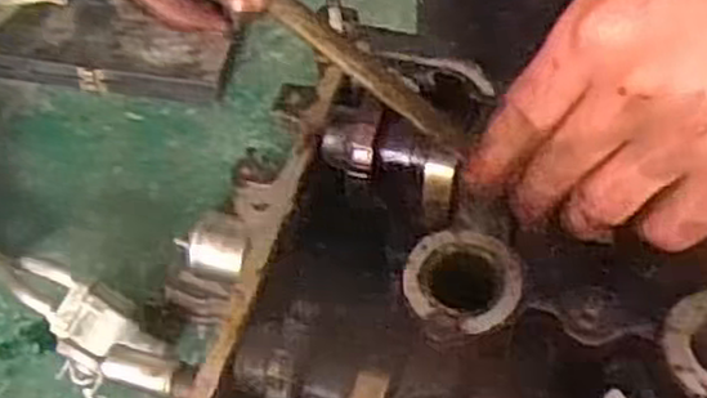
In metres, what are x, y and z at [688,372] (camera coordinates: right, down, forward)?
(0.108, 0.056, 0.322)

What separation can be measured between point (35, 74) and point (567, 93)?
0.998m

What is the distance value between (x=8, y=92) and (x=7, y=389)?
387mm

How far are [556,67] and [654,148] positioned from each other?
35 mm

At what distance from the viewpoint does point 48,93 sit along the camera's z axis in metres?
1.162

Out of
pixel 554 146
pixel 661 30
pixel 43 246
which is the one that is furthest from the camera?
pixel 43 246

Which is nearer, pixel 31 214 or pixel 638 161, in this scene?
pixel 638 161

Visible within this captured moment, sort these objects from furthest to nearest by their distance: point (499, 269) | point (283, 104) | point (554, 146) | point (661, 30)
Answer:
1. point (283, 104)
2. point (499, 269)
3. point (554, 146)
4. point (661, 30)

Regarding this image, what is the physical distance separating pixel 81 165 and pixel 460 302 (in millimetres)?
880

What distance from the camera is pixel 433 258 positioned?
349 mm

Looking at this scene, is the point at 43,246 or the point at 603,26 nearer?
the point at 603,26

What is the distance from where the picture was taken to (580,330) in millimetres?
331

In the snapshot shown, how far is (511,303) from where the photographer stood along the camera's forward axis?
1.111ft

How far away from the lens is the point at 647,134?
0.871 ft

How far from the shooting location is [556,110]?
0.282m

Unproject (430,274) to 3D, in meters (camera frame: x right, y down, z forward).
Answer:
(0.027, 0.027, 0.346)

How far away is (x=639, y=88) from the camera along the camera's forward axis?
0.841 ft

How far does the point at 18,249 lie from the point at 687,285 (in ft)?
2.909

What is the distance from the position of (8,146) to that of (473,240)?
900 mm

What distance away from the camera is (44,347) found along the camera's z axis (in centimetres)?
95.1

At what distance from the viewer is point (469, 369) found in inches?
11.87

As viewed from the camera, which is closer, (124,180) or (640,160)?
(640,160)

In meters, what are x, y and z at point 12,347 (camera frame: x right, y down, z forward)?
(-0.339, 0.147, 0.953)
